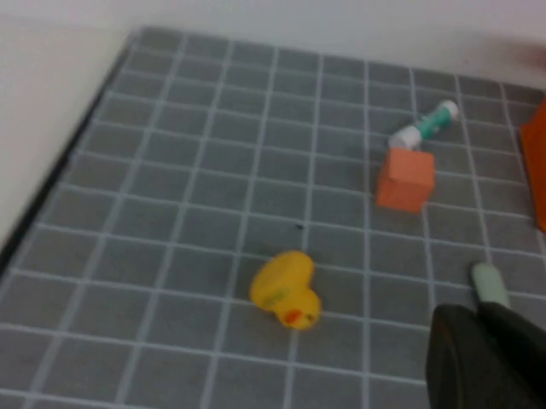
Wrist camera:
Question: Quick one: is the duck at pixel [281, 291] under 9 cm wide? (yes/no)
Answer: Yes

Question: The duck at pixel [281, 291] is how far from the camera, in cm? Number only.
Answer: 32.5

